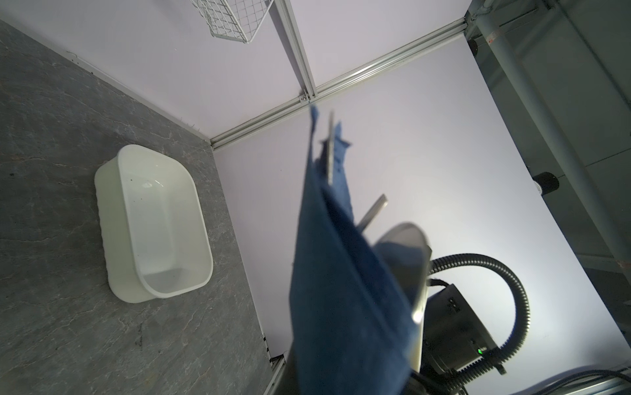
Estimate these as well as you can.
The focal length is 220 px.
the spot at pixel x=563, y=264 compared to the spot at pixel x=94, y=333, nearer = spot at pixel x=94, y=333
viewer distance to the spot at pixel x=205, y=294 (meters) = 0.493
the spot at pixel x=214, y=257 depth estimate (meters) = 0.566
